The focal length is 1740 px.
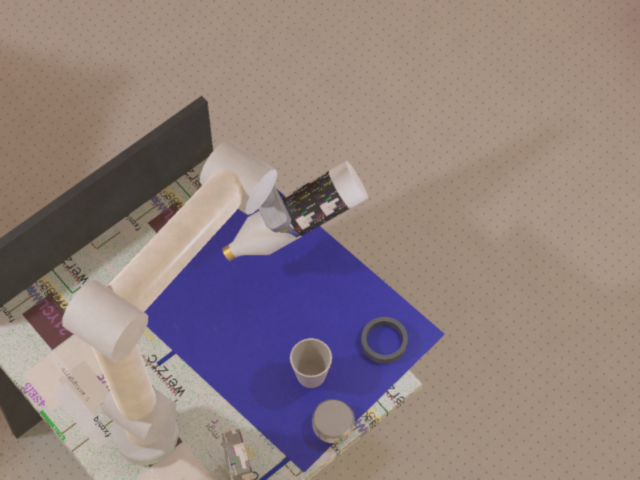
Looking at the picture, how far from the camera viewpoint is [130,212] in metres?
3.733

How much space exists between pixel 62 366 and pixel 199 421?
12.23 inches

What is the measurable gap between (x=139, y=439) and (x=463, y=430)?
1115 millimetres

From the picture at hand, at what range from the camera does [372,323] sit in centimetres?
359.4

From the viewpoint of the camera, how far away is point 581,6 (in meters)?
4.758

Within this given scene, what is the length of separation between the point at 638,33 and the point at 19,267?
1.977 meters

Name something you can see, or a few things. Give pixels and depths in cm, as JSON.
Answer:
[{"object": "cup", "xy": [311, 362], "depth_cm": 357.7}]

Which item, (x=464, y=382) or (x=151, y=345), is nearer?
(x=151, y=345)

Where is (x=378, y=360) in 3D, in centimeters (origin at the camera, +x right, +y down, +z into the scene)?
(12.0, 24.8, 356.9)

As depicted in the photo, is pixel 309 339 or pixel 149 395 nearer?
pixel 149 395

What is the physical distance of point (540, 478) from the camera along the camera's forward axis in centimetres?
416.1

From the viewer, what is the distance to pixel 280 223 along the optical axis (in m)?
3.363

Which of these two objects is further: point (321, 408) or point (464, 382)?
point (464, 382)

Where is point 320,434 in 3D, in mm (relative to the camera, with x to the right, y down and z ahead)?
(1, 390, 3479)

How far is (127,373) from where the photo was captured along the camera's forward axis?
309.4 centimetres

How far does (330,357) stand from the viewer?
3488mm

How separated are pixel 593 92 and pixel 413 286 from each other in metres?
0.755

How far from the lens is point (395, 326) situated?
3.602 metres
